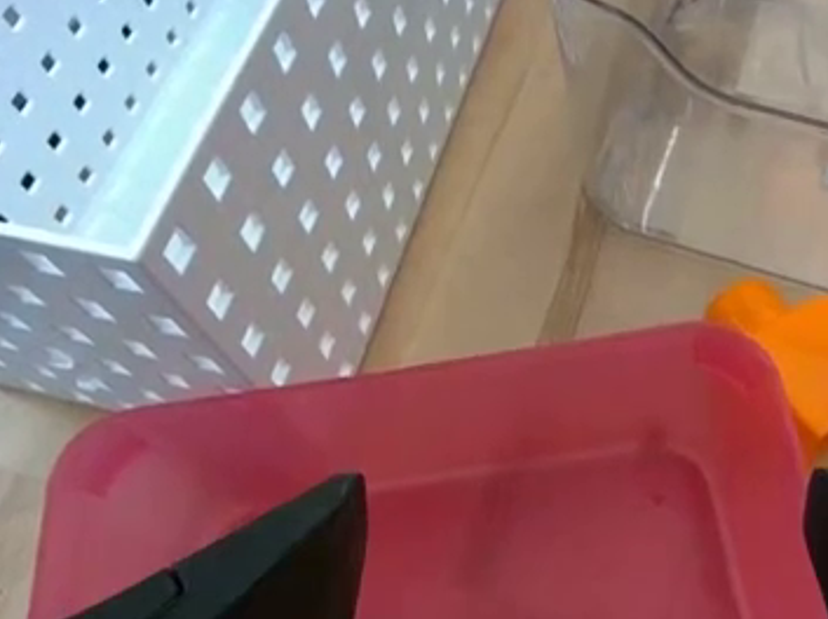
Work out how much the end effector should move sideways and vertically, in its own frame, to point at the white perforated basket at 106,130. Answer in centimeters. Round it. 18 centimeters to the left / 4 centimeters up.
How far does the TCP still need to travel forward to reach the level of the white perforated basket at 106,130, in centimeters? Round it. 23 centimeters.
